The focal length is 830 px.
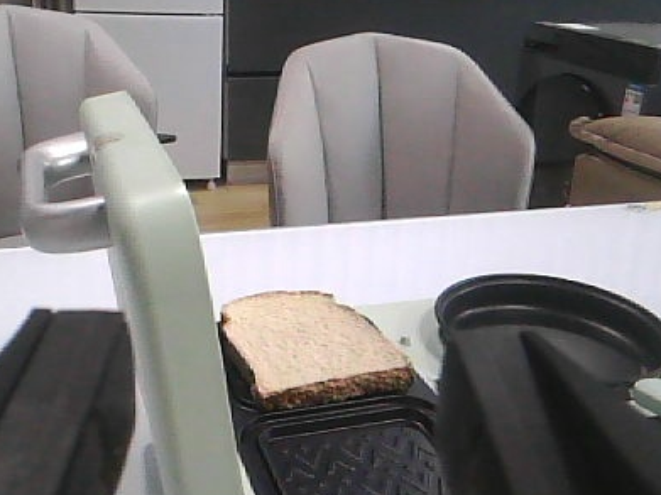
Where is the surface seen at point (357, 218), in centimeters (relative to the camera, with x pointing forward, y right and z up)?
(149.6, 4.9, 5.2)

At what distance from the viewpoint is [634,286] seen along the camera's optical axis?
2.880 ft

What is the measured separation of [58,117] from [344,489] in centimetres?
138.8

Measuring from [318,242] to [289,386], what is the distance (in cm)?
43.2

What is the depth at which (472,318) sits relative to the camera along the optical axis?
65.3cm

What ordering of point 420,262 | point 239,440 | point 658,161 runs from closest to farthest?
1. point 239,440
2. point 420,262
3. point 658,161

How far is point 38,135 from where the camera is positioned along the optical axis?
166.1 cm

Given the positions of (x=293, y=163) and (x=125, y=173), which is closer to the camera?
(x=125, y=173)

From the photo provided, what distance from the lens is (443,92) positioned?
4.843 ft

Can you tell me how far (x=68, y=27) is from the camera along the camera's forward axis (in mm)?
1659

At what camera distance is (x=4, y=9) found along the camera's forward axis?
163.9 centimetres

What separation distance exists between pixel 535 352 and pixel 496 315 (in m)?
0.567

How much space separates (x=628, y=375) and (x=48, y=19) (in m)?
1.432

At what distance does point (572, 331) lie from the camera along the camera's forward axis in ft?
2.135

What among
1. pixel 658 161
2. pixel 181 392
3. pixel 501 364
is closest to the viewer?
pixel 501 364

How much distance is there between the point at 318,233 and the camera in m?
0.960

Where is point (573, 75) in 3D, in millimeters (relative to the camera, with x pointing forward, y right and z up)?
(2291, 667, 475)

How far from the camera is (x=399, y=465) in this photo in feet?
1.574

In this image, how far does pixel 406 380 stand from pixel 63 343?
0.464 metres

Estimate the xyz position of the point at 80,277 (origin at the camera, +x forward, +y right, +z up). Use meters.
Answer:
(0.819, -0.249, -0.030)

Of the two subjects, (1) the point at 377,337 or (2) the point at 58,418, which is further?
(1) the point at 377,337

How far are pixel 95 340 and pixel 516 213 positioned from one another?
1005mm

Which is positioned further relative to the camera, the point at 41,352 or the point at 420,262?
the point at 420,262
